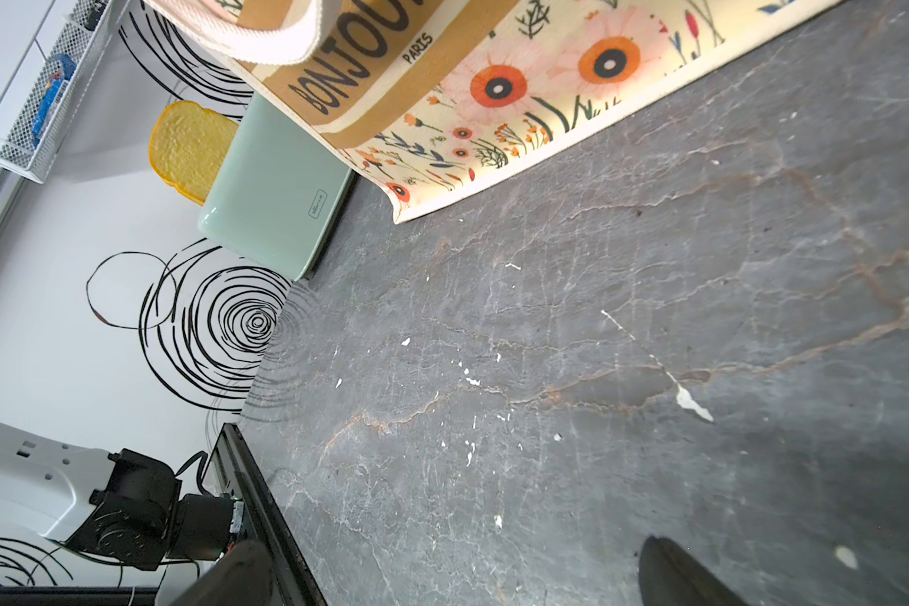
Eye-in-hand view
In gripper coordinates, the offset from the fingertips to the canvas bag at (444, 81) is 0.8 cm left, 10.8 cm up and 20.4 cm forward.
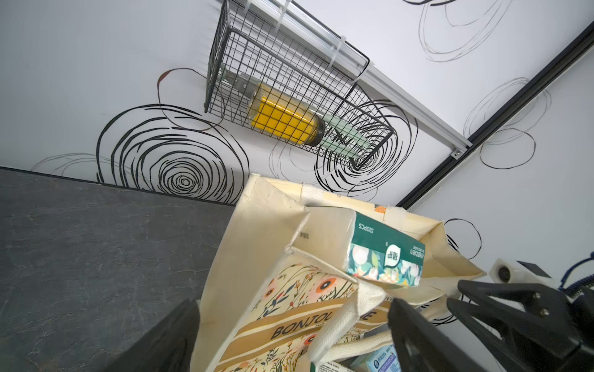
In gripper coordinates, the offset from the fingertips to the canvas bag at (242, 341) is 6.1 cm left, 16.7 cm down and 7.7 cm forward.
